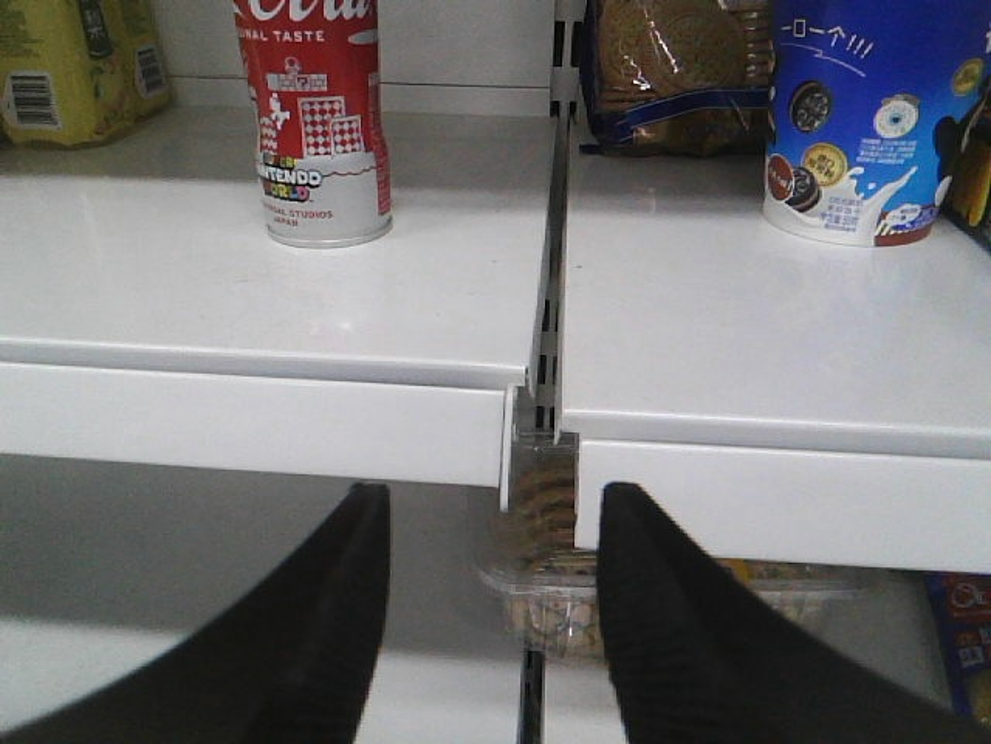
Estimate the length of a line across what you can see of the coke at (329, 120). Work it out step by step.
True size ≈ 4.6 cm
Endpoints: (257, 126), (379, 117)
Size in the image = sqrt((379 - 257)^2 + (126 - 117)^2) = 122 px
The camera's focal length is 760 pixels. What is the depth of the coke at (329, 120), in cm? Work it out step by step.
Distance from the camera = focal length * true size / size in the image = 760 * 4.6 / 122 = 28.7 cm
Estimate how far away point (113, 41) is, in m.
0.46
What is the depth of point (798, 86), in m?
0.29
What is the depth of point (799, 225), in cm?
31.3
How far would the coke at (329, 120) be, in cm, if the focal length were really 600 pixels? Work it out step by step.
Distance from the camera = focal length * true size / size in the image = 600 * 4.6 / 122 = 22.6 cm
